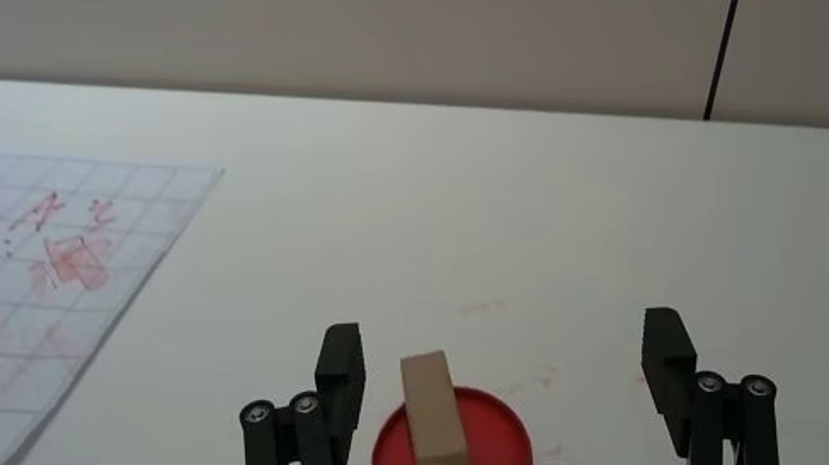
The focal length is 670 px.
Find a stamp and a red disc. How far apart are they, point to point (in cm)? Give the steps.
Stamp: at (431, 402), depth ~ 24.8 cm
Red disc: at (491, 435), depth ~ 27.2 cm
Gap in the image plane ~ 3.1 cm
Depth gap = 27.2 - 24.8 = 2.4 cm
Straight-line distance = sqrt(gap in the image plane**2 + depth gap**2) = sqrt(3.1**2 + 2.4**2) = 3.9 cm
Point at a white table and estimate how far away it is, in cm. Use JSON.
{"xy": [828, 268], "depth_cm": 36.7}
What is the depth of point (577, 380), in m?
0.30
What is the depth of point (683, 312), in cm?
33.9
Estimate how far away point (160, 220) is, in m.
0.38
